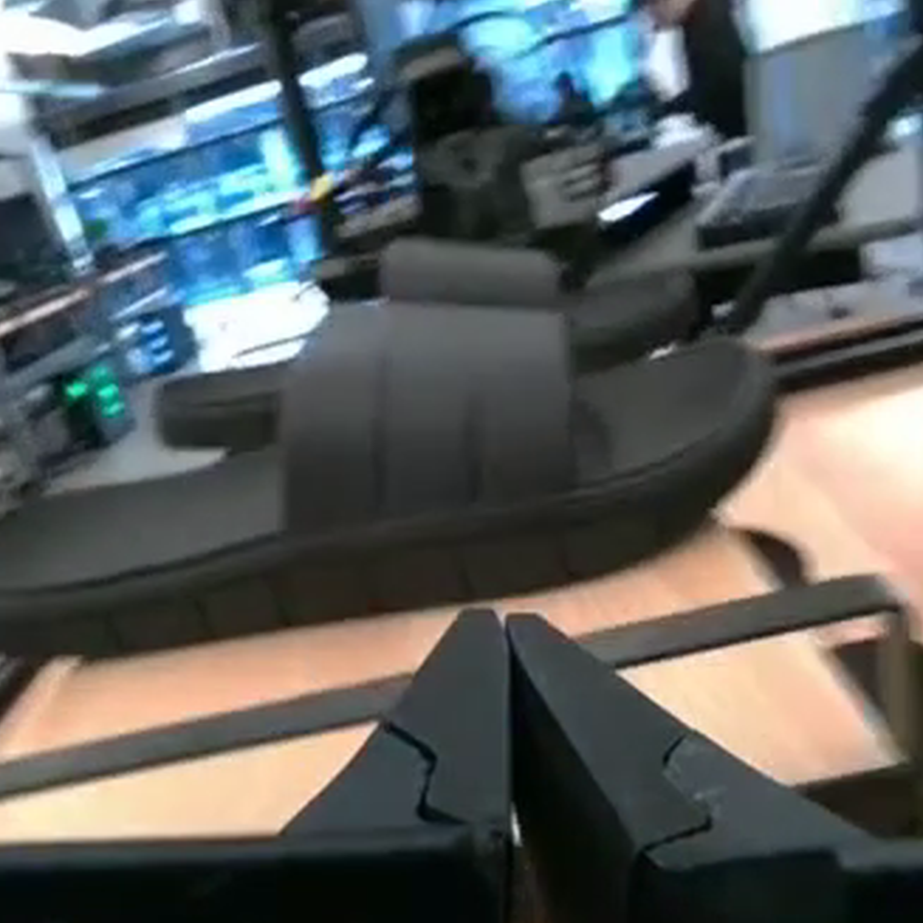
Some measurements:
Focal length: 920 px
**What is the distance between the camera and the strap @ (427,405)?**
23.4 cm.

**How wide is the strap @ (427,405), so I know how far to open the claw?**
Somewhere near 7.4 cm.

